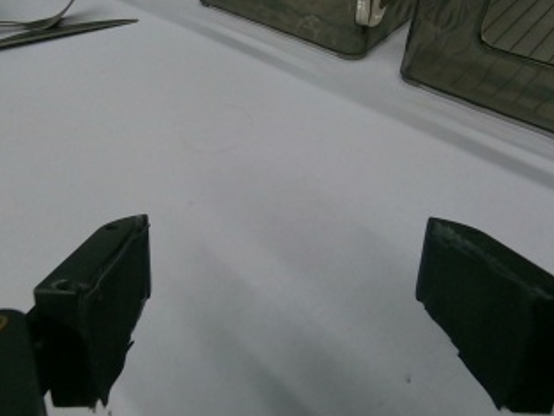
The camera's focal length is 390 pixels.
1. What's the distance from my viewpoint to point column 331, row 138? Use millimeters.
Approximately 195 millimeters.
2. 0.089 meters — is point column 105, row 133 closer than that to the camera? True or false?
false
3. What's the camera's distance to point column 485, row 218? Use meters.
Somewhere near 0.162 meters.
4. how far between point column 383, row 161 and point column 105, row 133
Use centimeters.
14.8 centimeters or so.
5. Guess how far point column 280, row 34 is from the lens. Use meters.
0.259 meters from the camera.
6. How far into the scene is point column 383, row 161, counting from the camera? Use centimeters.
I'd estimate 18.4 centimeters.
